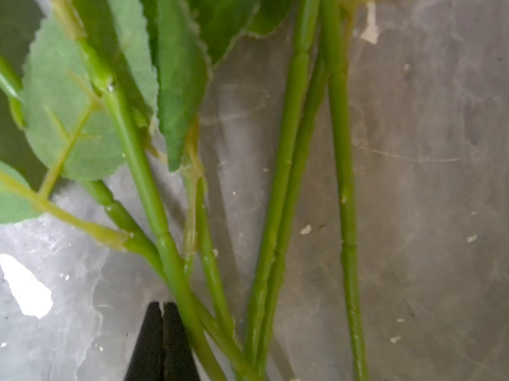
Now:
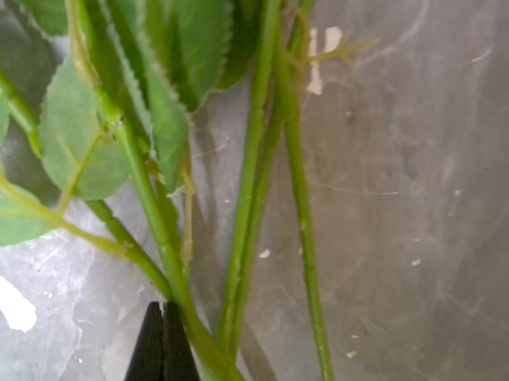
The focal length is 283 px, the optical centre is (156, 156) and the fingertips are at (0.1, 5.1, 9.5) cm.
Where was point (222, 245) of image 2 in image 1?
[259, 221]
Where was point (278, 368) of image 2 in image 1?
[317, 354]
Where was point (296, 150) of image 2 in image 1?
[343, 109]
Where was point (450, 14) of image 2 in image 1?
out of view
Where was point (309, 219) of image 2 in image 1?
[353, 191]
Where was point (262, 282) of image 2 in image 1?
[301, 261]
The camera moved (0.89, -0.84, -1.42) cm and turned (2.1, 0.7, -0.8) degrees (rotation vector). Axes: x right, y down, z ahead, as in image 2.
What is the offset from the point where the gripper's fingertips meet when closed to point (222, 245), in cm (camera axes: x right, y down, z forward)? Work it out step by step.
Same point in image 1: (259, 221)
Lens distortion: small
With the camera's turn undone = (259, 221) rotated by (-2.1, -0.7, 0.8) degrees = (255, 233)
Disparity in x = 255 - 222 = 33 px
Pixels from centre = 255 - 156 = 99 px
Depth = (focal length * move right - pixels from centre * move ahead) / disparity = (283 * 0.89 - 99 * (-1.42)) / 33 = (251.87 - (-140.58)) / 33 = 392.45 / 33 = 11.9 cm
Right of the camera: about 2.8 cm
Down from the camera: about 3.5 cm
From the fingertips = (right, down, depth) - fingertips = (2.8, 3.5, 11.9) - (0.1, 5.1, 9.5) = (2.7, -1.6, 2.4) cm
Would closing now pinch that exact spot? no
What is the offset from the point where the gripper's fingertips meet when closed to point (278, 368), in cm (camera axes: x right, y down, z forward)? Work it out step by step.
Same point in image 1: (317, 354)
Lens distortion: small
With the camera's turn undone = (317, 354) rotated by (-2.1, -0.7, 0.8) degrees = (314, 371)
Disparity in x = 314 - 278 = 36 px
Pixels from centre = 314 - 156 = 158 px
Depth = (focal length * move right - pixels from centre * move ahead) / disparity = (283 * 0.89 - 158 * (-1.42)) / 36 = (251.87 - (-224.36)) / 36 = 476.23 / 36 = 13.2 cm
Right of the camera: about 5.7 cm
Down from the camera: about 9.3 cm
From the fingertips = (right, down, depth) - fingertips = (5.7, 9.3, 13.2) - (0.1, 5.1, 9.5) = (5.6, 4.2, 3.7) cm
Would closing now pinch that exact spot? no
